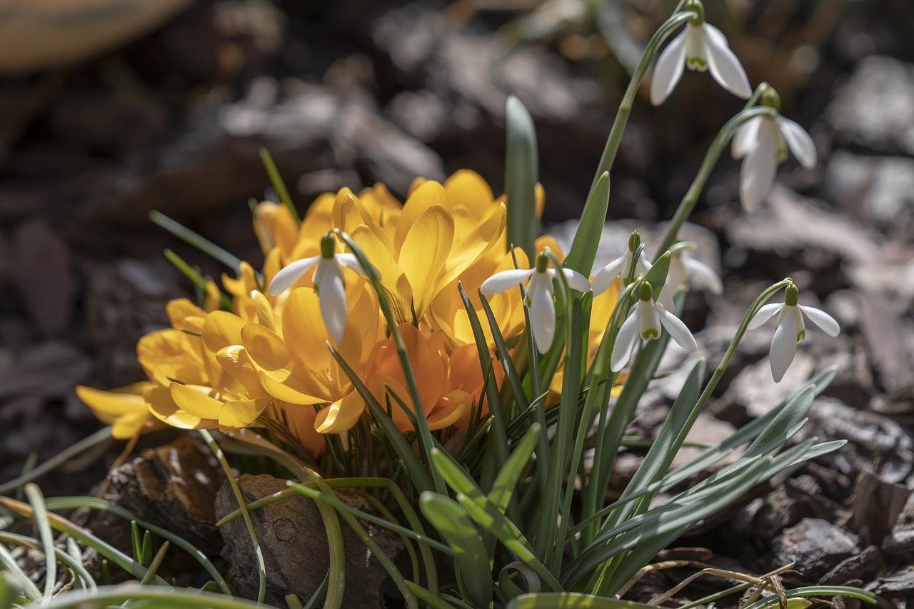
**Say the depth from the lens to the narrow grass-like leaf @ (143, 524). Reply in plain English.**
In this image, the depth of the narrow grass-like leaf @ (143, 524) is roughly 34.3cm.

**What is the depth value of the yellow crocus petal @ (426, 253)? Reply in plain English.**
From the lens, the yellow crocus petal @ (426, 253) is about 29.8cm away.

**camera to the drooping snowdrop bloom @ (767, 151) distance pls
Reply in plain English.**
The depth of the drooping snowdrop bloom @ (767, 151) is 29.3cm.

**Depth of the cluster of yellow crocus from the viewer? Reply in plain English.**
The distance between the lens and the cluster of yellow crocus is 29.6cm.

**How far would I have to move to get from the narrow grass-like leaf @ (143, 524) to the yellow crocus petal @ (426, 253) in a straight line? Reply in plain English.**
Measured point to point, the narrow grass-like leaf @ (143, 524) and the yellow crocus petal @ (426, 253) are 13.3cm apart.

